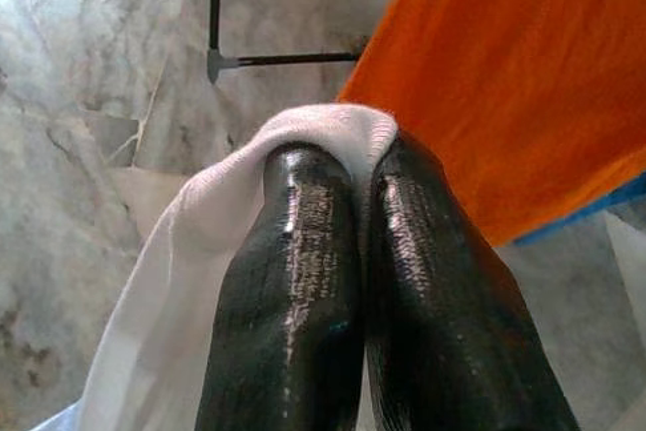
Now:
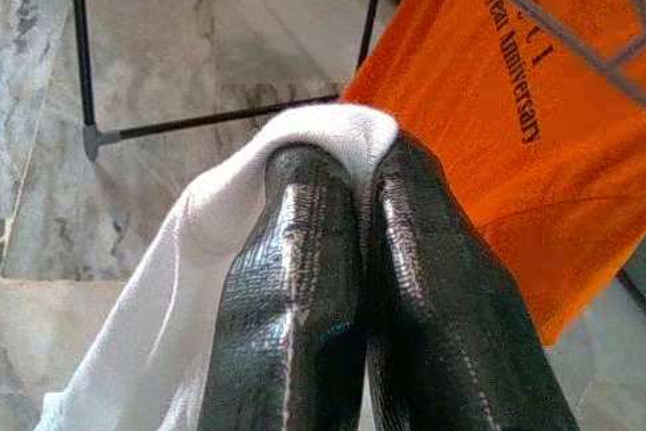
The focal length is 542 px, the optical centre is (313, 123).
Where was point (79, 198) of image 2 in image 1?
[199, 112]
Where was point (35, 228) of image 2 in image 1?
[162, 131]
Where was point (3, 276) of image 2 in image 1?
[135, 165]
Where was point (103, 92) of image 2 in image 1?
[224, 27]
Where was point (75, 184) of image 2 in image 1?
[196, 100]
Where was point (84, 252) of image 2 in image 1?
[201, 156]
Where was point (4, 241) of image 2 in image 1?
[137, 138]
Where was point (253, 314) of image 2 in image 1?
on the gripper
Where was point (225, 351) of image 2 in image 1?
on the gripper
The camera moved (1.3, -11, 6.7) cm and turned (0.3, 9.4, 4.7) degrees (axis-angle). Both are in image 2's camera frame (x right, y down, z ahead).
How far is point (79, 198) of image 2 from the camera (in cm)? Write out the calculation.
In image 1: (199, 112)
Lens distortion: small
Without the rotation = (199, 112) rotated by (-0.3, -9.4, -4.7) degrees = (102, 128)
Disparity in y = 128 − 198 = -70 px
Pixels from centre = 128 − 123 = 5 px
Depth = (focal length × move down − pixels from centre × move ahead) / disparity = (542 × (-11) − 5 × 6.7) / (-70) = (-5962 − 33.5) / (-70) = -5995.5 / (-70) = 85.7 cm
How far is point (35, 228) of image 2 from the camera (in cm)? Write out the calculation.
In image 1: (162, 131)
Lens distortion: small
Without the rotation = (162, 131) rotated by (-0.3, -9.4, -4.7) degrees = (62, 151)
Disparity in y = 151 − 228 = -77 px
Pixels from centre = 151 − 123 = 28 px
Depth = (focal length × move down − pixels from centre × move ahead) / disparity = (542 × (-11) − 28 × 6.7) / (-77) = (-5962 − 187.6) / (-77) = -6149.6 / (-77) = 79.9 cm
